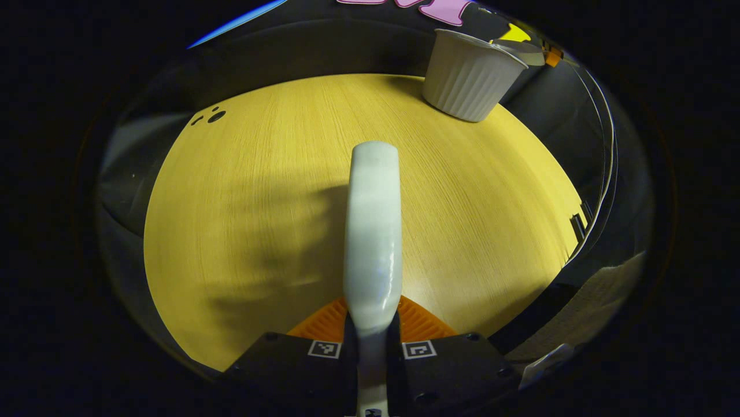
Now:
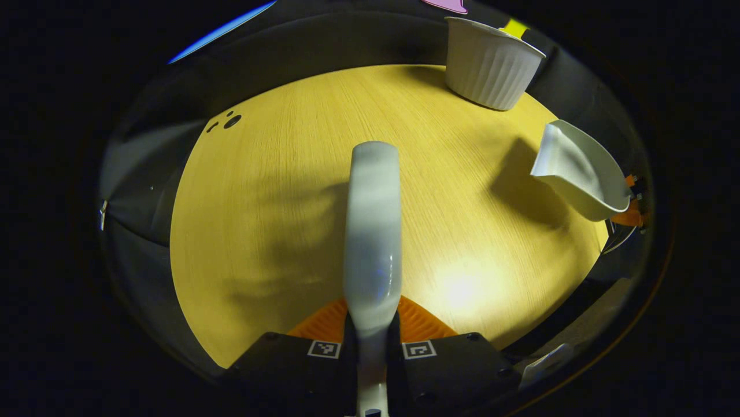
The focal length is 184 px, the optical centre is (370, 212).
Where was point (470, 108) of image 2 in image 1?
[440, 118]
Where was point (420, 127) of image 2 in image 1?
[390, 133]
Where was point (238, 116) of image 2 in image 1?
[222, 111]
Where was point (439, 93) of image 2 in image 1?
[413, 103]
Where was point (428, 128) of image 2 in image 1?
[397, 135]
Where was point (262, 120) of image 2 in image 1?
[244, 117]
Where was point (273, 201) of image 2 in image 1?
[245, 194]
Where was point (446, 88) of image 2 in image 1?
[420, 99]
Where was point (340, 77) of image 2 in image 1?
[322, 82]
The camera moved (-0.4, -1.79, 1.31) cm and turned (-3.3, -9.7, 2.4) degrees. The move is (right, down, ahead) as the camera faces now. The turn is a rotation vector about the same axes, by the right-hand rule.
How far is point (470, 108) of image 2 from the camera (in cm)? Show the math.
In image 1: (440, 118)
Lens distortion: too large to triangulate
Depth: about 27.7 cm
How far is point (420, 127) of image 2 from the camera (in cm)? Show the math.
In image 1: (390, 133)
Lens distortion: too large to triangulate
Depth: about 25.6 cm
